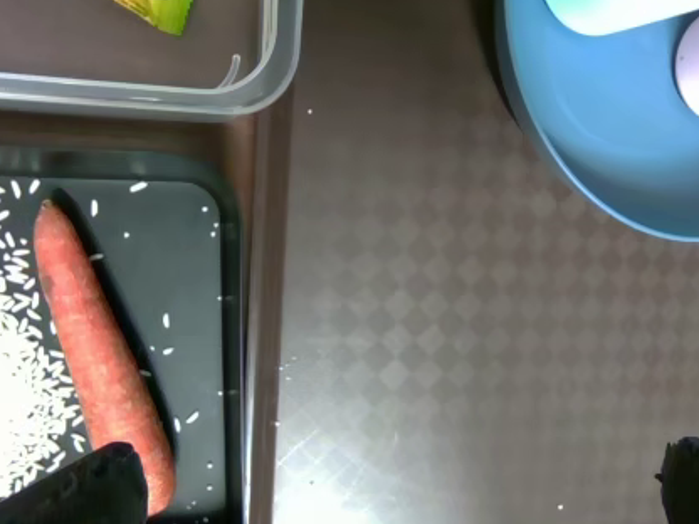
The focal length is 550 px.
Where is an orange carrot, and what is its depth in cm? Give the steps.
Position in the image: (113, 393)
Opposite edges: (40, 212), (157, 513)
Apparent size = √((157 - 40)² + (513 - 212)²) = 323 px
Real size ≈ 13.2 cm
Depth = focal length · real size / apparent size = 550 · 13.2 / 323 = 22.5 cm
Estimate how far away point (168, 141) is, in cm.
23.0
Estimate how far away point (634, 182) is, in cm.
28.0
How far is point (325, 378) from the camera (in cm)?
25.9
